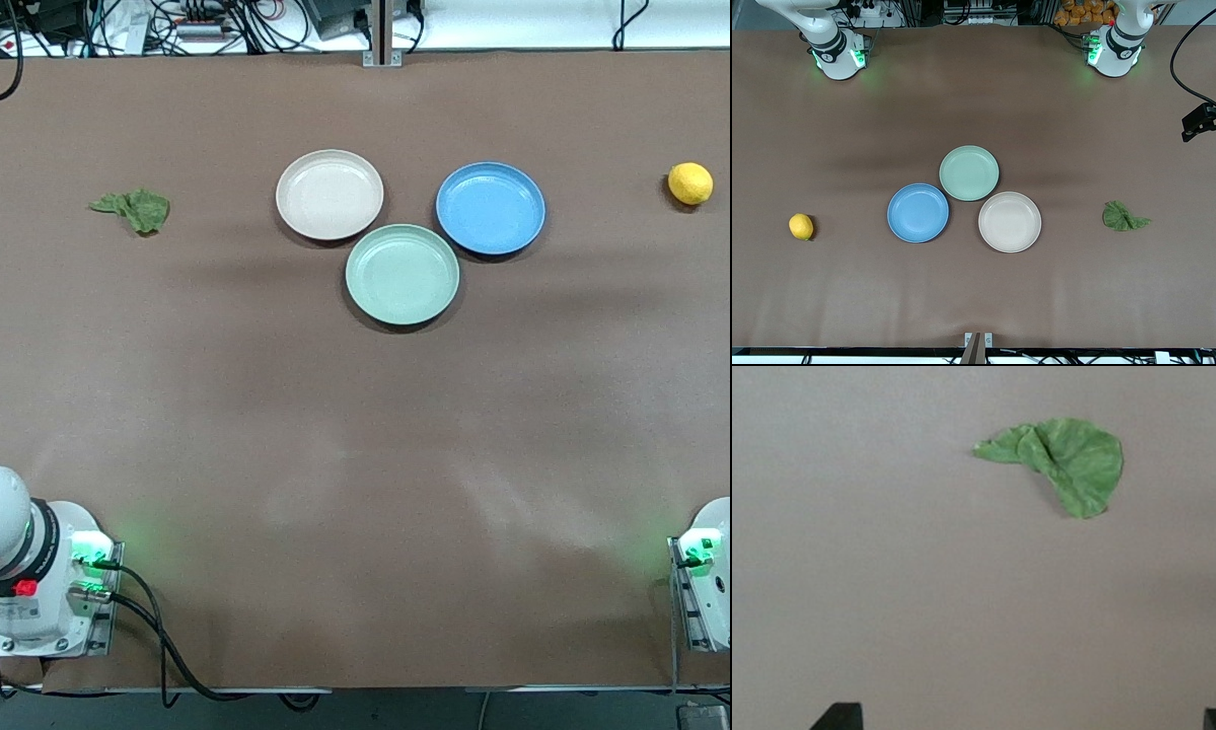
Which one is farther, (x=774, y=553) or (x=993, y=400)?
(x=774, y=553)

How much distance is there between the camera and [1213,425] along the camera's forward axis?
1.801 feet

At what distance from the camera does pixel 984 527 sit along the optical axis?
610mm

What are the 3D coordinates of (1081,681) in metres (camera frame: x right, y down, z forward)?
(0.117, 0.144, 0.621)

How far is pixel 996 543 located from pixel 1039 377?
177 mm

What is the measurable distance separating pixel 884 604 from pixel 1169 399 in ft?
1.204

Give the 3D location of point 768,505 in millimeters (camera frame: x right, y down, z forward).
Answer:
(-212, -46, 646)

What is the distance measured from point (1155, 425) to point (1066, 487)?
0.111 meters

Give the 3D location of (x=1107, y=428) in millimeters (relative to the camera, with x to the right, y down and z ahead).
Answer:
(136, -122, 569)

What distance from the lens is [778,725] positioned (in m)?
0.690

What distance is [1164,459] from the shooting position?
56.4 cm

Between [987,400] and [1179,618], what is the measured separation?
0.303 m

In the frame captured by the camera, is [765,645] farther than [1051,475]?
Yes

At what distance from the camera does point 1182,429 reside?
0.556m

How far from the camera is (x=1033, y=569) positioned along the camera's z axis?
1.998 ft

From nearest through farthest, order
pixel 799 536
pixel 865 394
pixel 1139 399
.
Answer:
pixel 1139 399 < pixel 865 394 < pixel 799 536

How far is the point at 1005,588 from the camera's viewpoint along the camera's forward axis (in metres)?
0.618

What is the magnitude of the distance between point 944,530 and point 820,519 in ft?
0.430

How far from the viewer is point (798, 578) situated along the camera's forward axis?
65.5 cm

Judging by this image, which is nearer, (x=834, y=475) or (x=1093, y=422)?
(x=1093, y=422)

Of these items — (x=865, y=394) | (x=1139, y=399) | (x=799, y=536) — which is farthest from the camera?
(x=799, y=536)

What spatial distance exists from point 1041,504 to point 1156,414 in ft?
0.491

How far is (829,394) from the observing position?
0.614 m
